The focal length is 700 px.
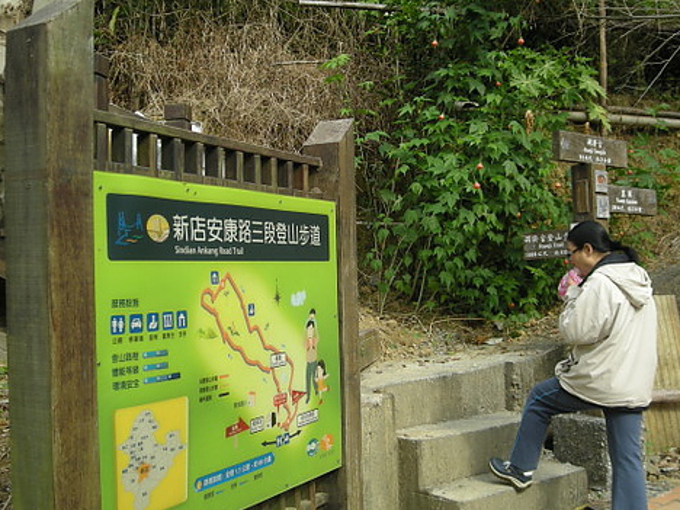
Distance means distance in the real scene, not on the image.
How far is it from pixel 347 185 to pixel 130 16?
5048 millimetres

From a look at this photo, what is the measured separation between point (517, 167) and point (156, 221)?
490 cm

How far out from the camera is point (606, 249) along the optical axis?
164 inches

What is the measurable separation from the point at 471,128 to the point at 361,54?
168 centimetres

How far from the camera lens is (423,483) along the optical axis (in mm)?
4300

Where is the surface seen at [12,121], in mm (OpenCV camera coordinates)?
(-943, -385, 2018)

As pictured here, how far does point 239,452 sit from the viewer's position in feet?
8.77

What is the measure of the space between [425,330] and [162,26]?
4152 mm

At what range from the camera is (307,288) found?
3.14 m

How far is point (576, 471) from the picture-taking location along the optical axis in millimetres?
4847

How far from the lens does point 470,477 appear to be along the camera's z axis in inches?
180

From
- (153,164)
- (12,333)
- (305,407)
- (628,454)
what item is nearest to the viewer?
(12,333)

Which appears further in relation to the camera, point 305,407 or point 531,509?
point 531,509

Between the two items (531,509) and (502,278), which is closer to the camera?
(531,509)

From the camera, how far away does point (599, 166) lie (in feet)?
18.2

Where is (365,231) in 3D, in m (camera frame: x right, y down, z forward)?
(0.26, -0.24, 7.09)

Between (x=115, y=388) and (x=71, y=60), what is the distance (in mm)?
986

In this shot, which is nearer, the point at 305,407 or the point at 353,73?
the point at 305,407

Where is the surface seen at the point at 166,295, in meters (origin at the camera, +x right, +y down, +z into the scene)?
(-0.57, 0.13, 2.31)

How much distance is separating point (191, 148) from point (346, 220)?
1056mm

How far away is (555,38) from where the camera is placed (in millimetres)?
7774

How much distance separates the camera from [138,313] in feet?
7.28

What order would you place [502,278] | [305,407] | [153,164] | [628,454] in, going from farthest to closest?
[502,278]
[628,454]
[305,407]
[153,164]
